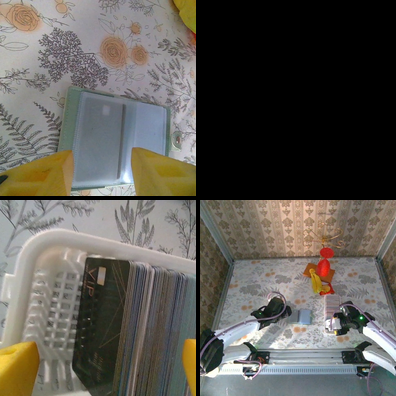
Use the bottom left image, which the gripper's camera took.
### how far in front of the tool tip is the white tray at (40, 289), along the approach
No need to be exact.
approx. 5 centimeters

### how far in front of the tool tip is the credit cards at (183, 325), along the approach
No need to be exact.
approx. 2 centimeters

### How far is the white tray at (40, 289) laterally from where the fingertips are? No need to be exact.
5 centimeters left

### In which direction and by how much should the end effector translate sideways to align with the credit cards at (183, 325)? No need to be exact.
4 centimeters right

